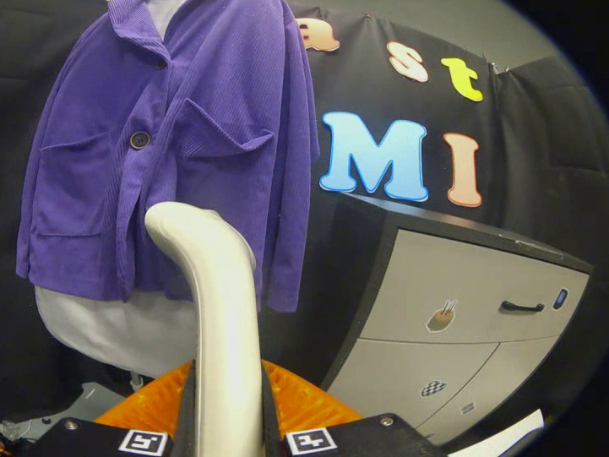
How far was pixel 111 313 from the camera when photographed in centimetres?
27.3

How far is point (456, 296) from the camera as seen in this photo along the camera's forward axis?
0.278 meters

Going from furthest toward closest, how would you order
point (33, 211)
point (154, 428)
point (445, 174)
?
point (445, 174) > point (33, 211) > point (154, 428)

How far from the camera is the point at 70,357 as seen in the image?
0.671m

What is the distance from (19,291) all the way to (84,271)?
0.673 meters

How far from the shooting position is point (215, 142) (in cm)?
24.4

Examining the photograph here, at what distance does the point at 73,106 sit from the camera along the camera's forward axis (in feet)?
0.788

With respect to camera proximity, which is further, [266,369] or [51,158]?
[51,158]

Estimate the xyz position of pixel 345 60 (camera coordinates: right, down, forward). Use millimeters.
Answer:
(205, -697, 837)

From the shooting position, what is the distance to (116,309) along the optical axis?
0.894ft

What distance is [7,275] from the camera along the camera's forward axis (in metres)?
0.456

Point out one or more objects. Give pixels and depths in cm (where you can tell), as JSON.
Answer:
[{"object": "white garment", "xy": [116, 330], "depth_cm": 27.7}, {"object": "white sheet", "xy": [500, 436]}, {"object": "garment steamer", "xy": [223, 336], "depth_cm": 11.3}, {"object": "purple corduroy jacket", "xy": [175, 142], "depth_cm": 24.0}]

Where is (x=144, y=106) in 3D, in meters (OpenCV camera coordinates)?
(-0.159, -0.157, 0.234)

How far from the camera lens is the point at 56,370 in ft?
1.943

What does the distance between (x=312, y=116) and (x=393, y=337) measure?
318 millimetres

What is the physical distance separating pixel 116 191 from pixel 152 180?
0.146 ft

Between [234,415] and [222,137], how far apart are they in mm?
247

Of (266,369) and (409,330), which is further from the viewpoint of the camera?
(409,330)
